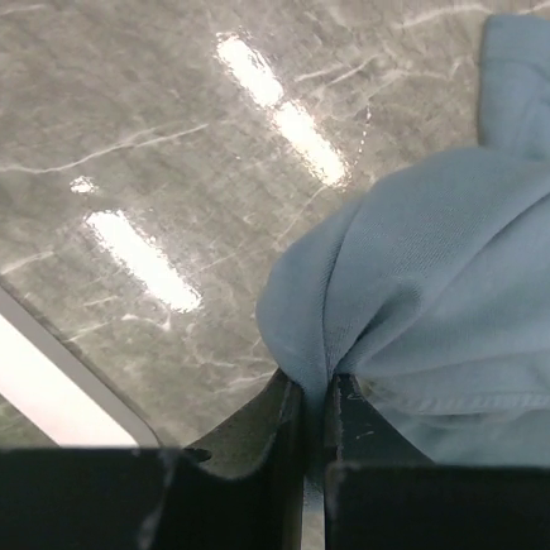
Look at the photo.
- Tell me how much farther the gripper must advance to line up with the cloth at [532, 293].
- That'd be 55 millimetres.
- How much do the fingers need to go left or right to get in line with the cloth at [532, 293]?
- From here, 85 millimetres right.
